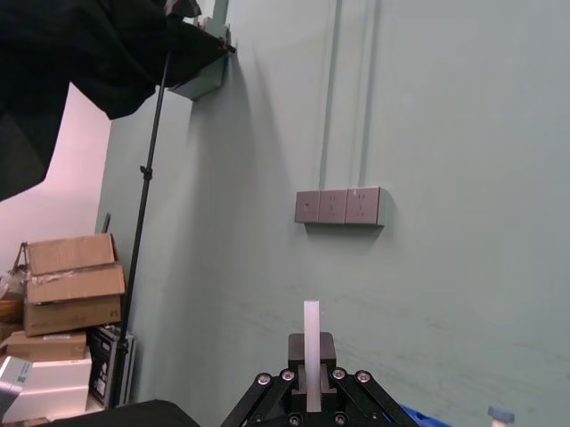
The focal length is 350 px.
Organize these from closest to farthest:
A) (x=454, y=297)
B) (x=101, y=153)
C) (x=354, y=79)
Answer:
(x=454, y=297) → (x=354, y=79) → (x=101, y=153)

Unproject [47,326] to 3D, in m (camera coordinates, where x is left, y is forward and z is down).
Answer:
(1.090, 1.573, 0.489)

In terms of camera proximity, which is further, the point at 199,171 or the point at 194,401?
the point at 199,171

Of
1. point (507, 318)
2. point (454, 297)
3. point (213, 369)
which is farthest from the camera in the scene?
point (213, 369)

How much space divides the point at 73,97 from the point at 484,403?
8.747ft

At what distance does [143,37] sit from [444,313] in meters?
1.109

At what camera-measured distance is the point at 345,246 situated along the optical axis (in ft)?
2.887

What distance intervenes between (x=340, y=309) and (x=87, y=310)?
136.1cm

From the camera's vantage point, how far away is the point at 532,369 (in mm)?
579

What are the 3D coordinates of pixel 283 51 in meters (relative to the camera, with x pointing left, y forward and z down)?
(0.015, 1.144, -0.552)

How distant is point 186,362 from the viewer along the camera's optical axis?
134.8cm

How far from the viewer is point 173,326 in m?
1.457

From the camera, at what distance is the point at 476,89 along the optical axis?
0.695m

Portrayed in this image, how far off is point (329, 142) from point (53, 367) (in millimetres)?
1465

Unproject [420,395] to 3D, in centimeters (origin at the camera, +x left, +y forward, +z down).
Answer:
(-26.8, 70.4, 35.7)

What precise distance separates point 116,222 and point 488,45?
2071mm

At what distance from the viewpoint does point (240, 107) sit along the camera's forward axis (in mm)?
1284

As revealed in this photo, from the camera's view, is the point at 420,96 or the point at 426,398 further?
the point at 420,96

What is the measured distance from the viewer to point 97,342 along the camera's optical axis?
5.434 feet

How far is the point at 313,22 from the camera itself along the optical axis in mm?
1057

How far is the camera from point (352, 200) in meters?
0.833

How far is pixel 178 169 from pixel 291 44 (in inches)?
30.16

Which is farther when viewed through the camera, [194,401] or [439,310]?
[194,401]
